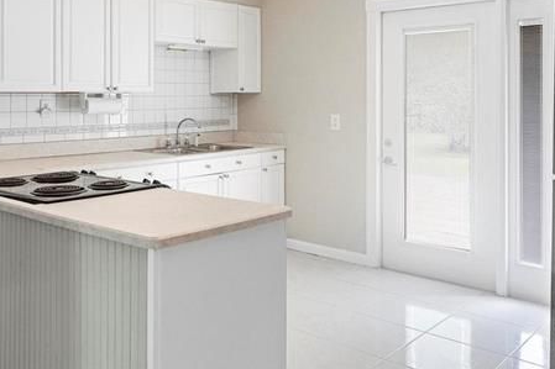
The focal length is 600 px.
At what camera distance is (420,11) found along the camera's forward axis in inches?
170

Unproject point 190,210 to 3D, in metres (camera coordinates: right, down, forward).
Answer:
(-0.32, 0.09, 2.20)

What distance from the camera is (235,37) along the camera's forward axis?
502 centimetres

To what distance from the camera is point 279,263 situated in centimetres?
222

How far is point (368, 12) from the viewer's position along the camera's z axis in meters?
4.52

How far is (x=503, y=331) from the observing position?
3612 mm

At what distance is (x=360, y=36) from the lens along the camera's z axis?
4.61m

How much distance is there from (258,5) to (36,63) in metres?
2.25

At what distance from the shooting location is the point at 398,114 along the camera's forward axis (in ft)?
14.9

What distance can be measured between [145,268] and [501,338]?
7.89 ft

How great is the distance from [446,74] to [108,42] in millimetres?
2412

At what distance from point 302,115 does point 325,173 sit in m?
0.53

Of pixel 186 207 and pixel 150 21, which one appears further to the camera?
pixel 150 21

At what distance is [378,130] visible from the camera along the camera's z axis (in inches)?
182

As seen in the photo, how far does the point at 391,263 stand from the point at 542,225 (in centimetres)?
118

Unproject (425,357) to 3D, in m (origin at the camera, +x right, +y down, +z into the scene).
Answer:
(0.75, 0.86, 3.26)

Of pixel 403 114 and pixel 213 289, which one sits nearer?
pixel 213 289

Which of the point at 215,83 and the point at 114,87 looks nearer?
the point at 114,87

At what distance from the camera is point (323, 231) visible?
512 cm

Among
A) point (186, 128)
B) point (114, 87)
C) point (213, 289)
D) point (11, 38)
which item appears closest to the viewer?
point (213, 289)

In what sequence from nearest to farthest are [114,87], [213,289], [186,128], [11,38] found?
[213,289] → [11,38] → [114,87] → [186,128]

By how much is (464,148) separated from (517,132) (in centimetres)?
39

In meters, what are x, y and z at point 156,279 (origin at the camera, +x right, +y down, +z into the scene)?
(-0.36, 0.27, 1.82)
